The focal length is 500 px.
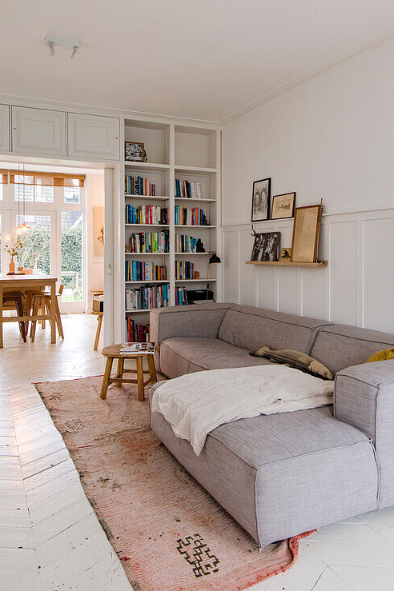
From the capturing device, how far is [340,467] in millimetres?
2105

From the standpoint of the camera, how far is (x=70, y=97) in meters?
4.76

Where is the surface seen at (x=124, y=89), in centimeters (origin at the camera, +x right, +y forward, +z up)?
(-66, 453, 188)

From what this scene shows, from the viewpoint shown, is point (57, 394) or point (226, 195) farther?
point (226, 195)

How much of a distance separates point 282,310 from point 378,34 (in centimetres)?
236

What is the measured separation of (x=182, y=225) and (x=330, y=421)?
143 inches

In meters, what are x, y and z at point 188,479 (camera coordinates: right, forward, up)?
(-0.04, 2.71, -0.96)

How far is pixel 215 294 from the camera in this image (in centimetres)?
583

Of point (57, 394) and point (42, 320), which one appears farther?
point (42, 320)

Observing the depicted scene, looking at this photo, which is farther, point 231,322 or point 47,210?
point 47,210

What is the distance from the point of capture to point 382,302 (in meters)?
3.36

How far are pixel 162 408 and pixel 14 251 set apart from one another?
7.10m

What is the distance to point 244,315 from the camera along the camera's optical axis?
459cm

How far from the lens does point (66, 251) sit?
9.80m

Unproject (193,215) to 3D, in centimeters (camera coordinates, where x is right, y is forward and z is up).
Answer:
(-4, 572, 92)

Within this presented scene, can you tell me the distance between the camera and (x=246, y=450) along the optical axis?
84.3 inches

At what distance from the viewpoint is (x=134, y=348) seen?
13.8 ft

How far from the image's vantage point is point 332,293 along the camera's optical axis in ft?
12.7

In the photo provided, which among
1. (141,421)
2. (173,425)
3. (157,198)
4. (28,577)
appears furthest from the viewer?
(157,198)

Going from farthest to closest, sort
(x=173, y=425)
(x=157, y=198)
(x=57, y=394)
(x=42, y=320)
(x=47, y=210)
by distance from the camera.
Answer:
(x=47, y=210), (x=42, y=320), (x=157, y=198), (x=57, y=394), (x=173, y=425)

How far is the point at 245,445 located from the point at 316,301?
212 cm

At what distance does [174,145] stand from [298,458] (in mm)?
4418

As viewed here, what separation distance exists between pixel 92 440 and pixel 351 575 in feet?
5.97
